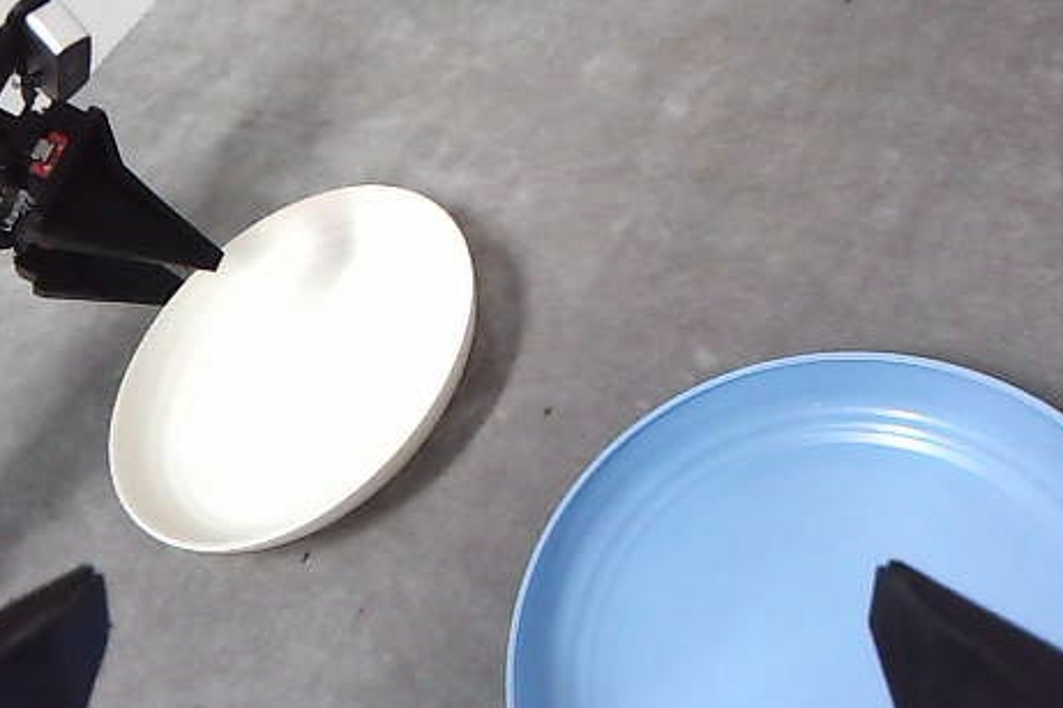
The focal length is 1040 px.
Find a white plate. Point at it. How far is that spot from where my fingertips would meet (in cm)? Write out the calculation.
Where the fingertips would meet: pixel (497, 597), depth ≈ 12.3 cm
White plate: pixel (298, 367), depth ≈ 50.7 cm
Ahead = object depth - fingertip depth = 50.7 - 12.3 = 38.4 cm
Right of the fingertips ≈ -9.4 cm
Down from the fingertips ≈ -2.0 cm
Distance = √(ahead² + right² + down²) = √(38.4² + (-9.4)² + (-2.0)²) = 39.6 cm
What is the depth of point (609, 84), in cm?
52.3
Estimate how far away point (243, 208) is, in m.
0.614
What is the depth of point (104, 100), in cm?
76.9
